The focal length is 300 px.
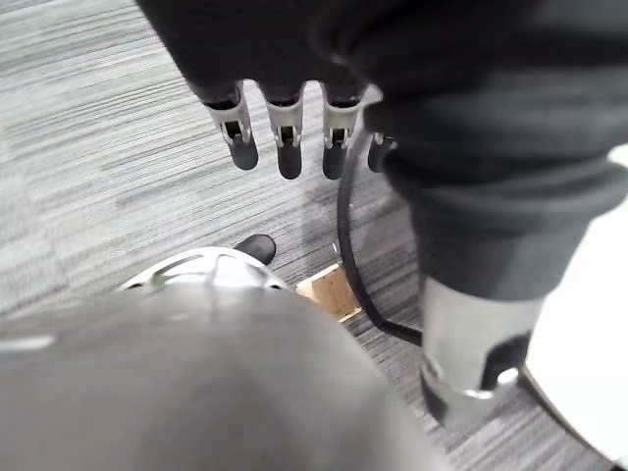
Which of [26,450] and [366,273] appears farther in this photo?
[366,273]

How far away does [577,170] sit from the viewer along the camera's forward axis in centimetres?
5.3

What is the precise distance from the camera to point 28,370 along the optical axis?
4.98 inches

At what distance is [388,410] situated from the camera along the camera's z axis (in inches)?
4.81

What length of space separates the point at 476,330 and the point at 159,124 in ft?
2.164

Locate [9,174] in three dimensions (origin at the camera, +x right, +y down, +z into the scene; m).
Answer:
(-0.545, -0.123, 0.511)

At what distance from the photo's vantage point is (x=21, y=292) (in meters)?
0.502

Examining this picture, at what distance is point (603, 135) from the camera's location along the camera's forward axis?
0.156 ft

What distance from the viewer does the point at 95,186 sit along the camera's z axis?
0.539 m

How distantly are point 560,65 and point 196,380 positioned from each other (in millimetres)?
146

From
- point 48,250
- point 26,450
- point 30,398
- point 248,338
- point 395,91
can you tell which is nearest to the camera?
point 395,91

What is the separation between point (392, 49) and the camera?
0.051 metres

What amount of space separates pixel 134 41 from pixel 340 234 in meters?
0.554

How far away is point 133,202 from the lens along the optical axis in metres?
0.550

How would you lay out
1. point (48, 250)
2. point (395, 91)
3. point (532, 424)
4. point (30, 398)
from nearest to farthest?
1. point (395, 91)
2. point (30, 398)
3. point (48, 250)
4. point (532, 424)

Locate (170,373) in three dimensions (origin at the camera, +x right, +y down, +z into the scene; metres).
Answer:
(-0.066, 0.056, 0.129)

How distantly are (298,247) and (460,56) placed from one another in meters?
0.566

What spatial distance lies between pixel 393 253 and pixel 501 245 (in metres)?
0.592

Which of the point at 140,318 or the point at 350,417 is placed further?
the point at 140,318

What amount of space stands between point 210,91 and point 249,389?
111mm

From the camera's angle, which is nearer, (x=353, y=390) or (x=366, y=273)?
(x=353, y=390)

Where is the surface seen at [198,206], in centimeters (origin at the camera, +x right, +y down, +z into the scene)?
(-23.8, -7.4, 57.3)

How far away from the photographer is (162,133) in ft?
1.877
